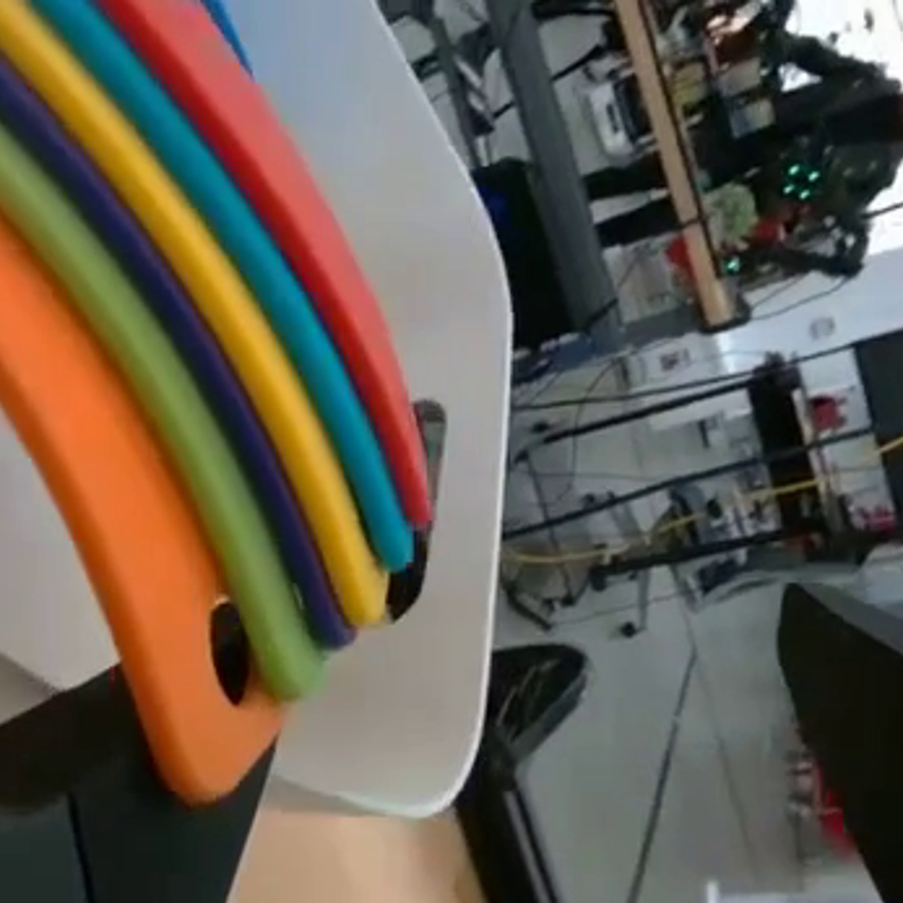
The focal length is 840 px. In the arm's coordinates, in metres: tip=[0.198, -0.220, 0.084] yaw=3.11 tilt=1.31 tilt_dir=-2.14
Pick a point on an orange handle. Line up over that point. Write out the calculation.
Orange handle: at (201, 742)
Going straight down, the gripper lands at: (13, 729)
Offset right in the picture ≈ -0.040 m, after correcting for the viewing angle (in raw pixels, the point is right of the landing spot)
Offset up in the picture ≈ -0.025 m
Picture right, in the arm's axes = (cos(yaw), sin(yaw)) = (cos(3.11), sin(3.11)) = (-1.000, 0.032)
Picture up, in the arm's axes = (-sin(yaw), cos(yaw)) = (-0.032, -1.000)
Move = offset right · picture right + offset up · picture up = -0.040 · (-1.000, 0.032) + (-0.025) · (-0.032, -1.000) = (0.041, 0.024) m
Goal = tip + move = (0.198, -0.220) + (0.041, 0.024) = (0.239, -0.196) m
Length of the move = √(0.041² + 0.024²) = 0.048 m
Lined up before the move (within 0.02 m)? 0.048 ≥ 0.02, so no
